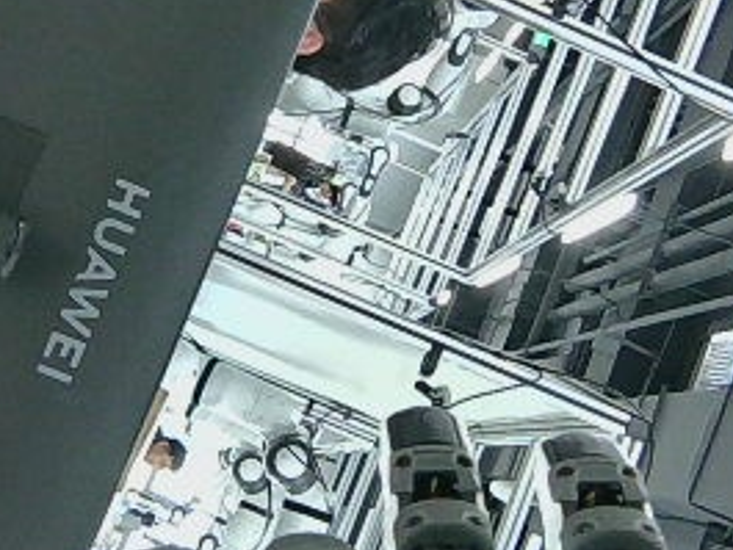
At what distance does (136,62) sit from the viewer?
65.1cm

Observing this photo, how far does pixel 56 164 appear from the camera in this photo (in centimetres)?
64.3

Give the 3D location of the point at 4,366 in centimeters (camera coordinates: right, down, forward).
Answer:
(-17.9, 4.5, 63.3)

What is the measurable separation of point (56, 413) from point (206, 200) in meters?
0.129

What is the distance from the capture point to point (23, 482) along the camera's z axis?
2.073 ft

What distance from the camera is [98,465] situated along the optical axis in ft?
2.086

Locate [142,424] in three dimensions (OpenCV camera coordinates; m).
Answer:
(-0.112, 0.075, 0.644)

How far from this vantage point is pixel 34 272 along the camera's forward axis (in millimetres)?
637

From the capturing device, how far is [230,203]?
2.142 ft

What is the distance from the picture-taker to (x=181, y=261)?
646 mm

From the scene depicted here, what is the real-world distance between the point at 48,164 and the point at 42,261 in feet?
0.161

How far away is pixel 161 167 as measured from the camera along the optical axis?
64.7cm

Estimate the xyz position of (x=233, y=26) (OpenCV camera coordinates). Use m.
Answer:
(-0.069, -0.128, 0.657)

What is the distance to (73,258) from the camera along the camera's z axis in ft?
2.097
